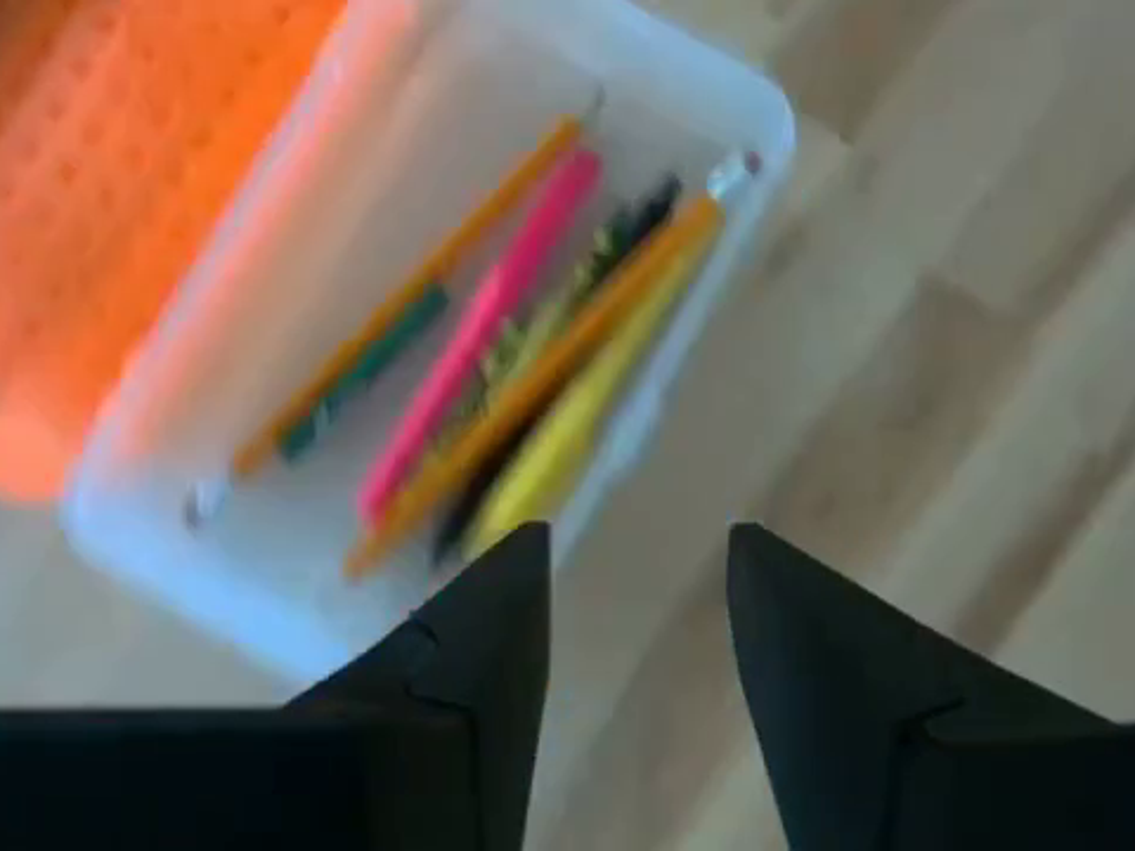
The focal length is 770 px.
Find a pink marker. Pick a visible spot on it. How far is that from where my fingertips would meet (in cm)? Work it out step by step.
Where the fingertips would meet: pixel (650, 566), depth ≈ 11.0 cm
Pink marker: pixel (509, 282), depth ≈ 24.0 cm
Ahead = object depth - fingertip depth = 24.0 - 11.0 = 13.0 cm
Right of the fingertips ≈ -3.2 cm
Down from the fingertips ≈ -6.6 cm
Total distance = √(ahead² + right² + down²) = √(13.0² + (-3.2)² + (-6.6)²) = 14.9 cm
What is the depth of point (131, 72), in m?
0.263
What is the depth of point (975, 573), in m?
0.242
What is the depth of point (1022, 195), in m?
0.250
